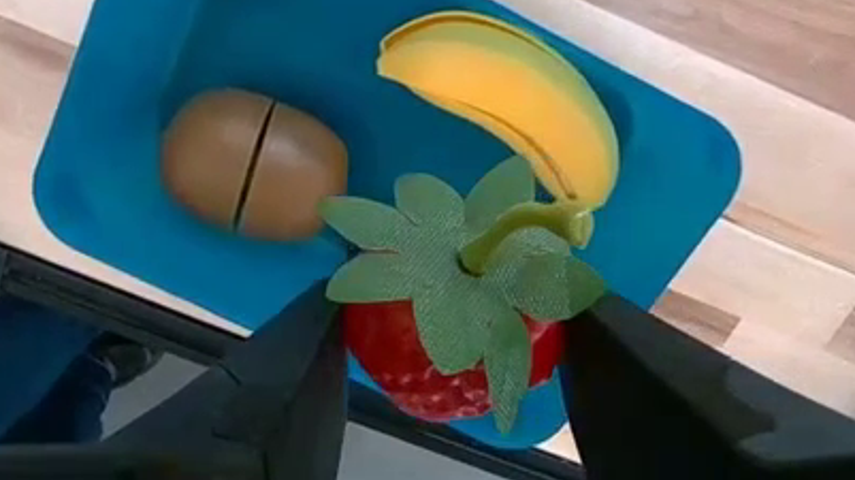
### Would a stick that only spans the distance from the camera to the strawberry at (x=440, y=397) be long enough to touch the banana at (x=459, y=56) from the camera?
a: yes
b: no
b

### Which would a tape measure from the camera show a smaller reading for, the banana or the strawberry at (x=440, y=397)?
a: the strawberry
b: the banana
a

